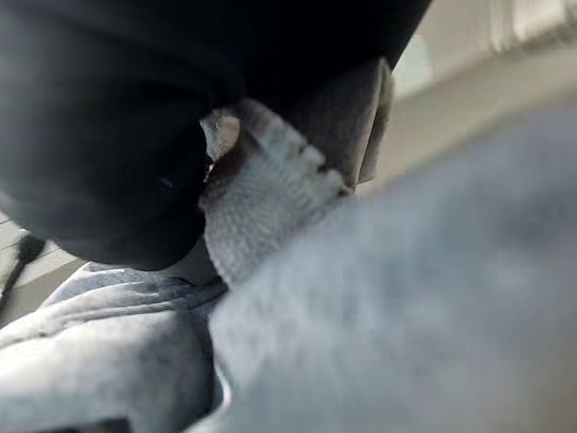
1. The spot at (85, 34) is how far from the camera?
a: 6.7 centimetres b: 4.5 centimetres
a
2. Given 5 centimetres, is the spot at (530, 292) nearer the camera than that?
a: No b: Yes
a
3. How far is the spot at (478, 262) to the spot at (270, 212)?
a: 3.6 centimetres b: 6.5 centimetres
b
4. Tell me how much more distant the spot at (270, 212) is than the spot at (478, 262).
a: 5.2 centimetres b: 1.6 centimetres c: 2.9 centimetres
c
5. So how far away from us is the spot at (338, 351) in this picture?
a: 2.0 centimetres b: 8.6 centimetres c: 18.0 centimetres d: 4.1 centimetres
b
6. Can you tell how far the spot at (396, 414) is from the camera?
a: 2.0 centimetres b: 1.1 centimetres c: 7.4 centimetres d: 3.9 centimetres
c
7. What's the distance to the spot at (33, 40) from the camera position?
a: 3.8 centimetres b: 6.7 centimetres
b
